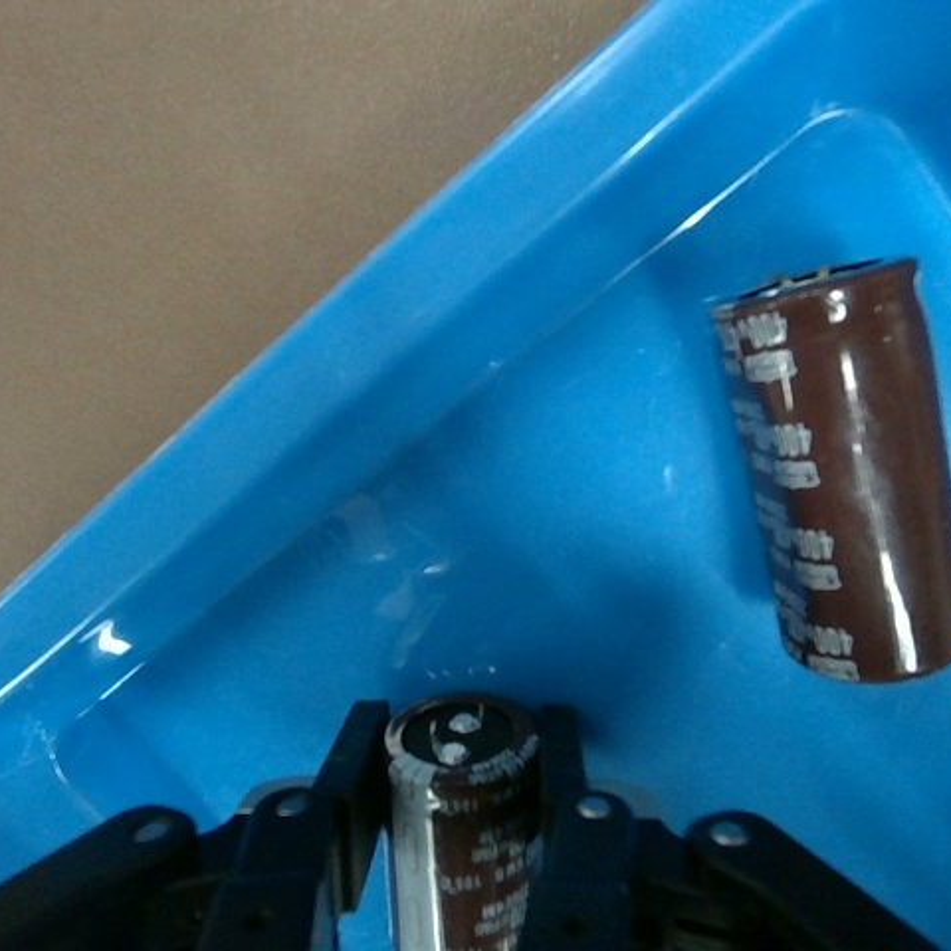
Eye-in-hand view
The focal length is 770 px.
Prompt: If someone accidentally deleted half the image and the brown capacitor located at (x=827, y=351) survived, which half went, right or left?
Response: Left.

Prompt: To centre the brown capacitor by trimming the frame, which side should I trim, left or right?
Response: Left.

